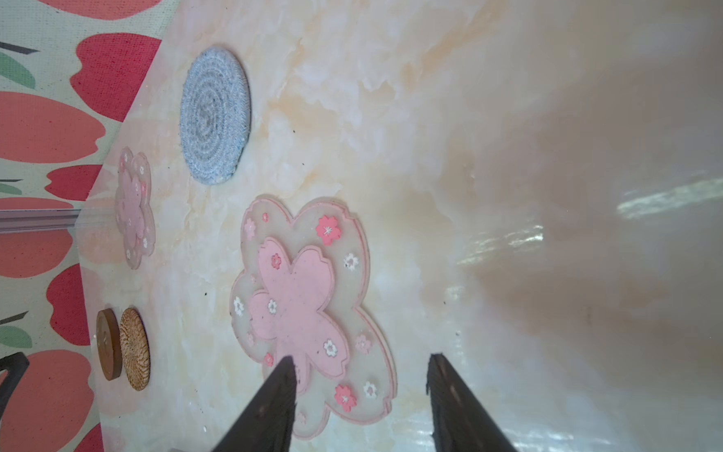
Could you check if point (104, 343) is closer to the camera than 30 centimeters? no
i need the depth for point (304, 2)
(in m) 0.162 meters
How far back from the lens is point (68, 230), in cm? 67.0 centimeters
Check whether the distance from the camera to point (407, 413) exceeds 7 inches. no
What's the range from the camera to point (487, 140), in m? 0.109 meters
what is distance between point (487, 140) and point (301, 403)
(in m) 0.188 meters
